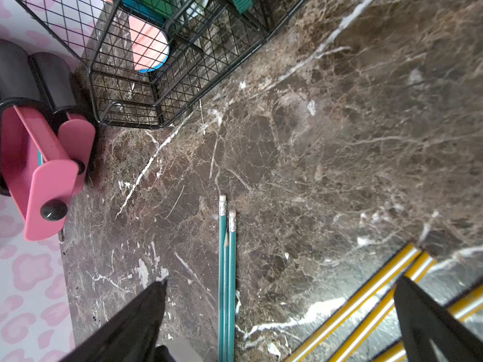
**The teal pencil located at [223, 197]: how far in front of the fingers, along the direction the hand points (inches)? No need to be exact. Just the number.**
5

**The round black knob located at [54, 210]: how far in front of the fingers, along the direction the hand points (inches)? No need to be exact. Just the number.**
8

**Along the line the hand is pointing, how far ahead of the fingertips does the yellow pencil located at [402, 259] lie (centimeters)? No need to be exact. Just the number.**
4

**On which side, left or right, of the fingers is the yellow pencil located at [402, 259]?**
right

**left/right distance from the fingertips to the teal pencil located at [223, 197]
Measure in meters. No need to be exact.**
0.05 left

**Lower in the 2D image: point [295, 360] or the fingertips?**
point [295, 360]

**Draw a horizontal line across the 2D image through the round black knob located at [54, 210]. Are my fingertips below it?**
yes

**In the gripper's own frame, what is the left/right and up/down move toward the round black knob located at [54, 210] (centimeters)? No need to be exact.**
34 left; 11 down

